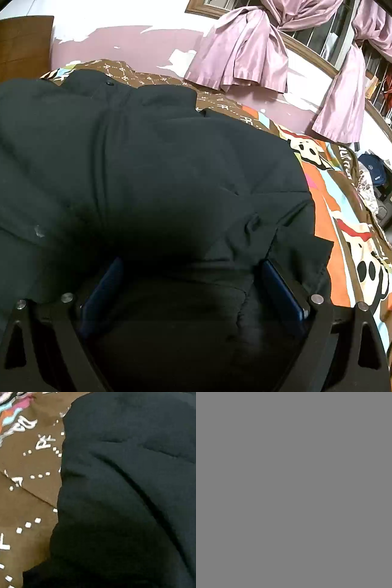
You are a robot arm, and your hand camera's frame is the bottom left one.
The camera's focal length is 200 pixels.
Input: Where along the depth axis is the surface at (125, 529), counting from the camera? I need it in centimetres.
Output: 11 centimetres
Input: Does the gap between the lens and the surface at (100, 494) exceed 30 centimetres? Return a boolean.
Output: false
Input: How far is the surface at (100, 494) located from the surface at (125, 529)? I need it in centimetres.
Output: 3 centimetres
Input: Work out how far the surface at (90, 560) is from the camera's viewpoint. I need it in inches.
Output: 4 inches
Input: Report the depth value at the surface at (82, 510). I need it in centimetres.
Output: 12 centimetres
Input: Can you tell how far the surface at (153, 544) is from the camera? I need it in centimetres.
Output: 10 centimetres
